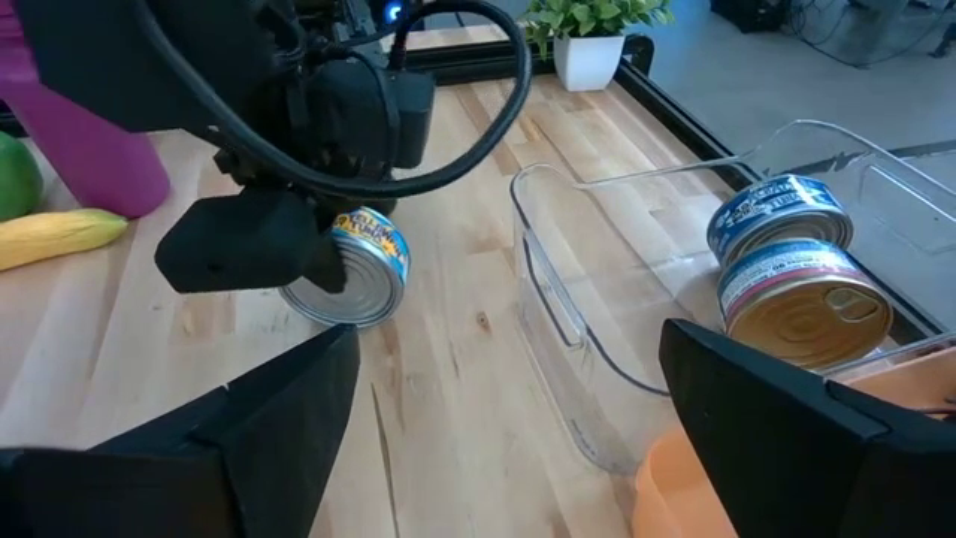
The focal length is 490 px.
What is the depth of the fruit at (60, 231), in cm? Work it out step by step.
True size ~ 3.2 cm
Endpoints: (56, 212), (65, 253)
Size in pixels = sqrt((65 - 56)**2 + (253 - 212)**2) = 42 px
Depth = focal length * true size / size in pixels = 490 * 3.2 / 42 = 37.3 cm
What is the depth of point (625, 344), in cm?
33.7
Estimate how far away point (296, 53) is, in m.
0.219
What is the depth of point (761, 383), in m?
0.076
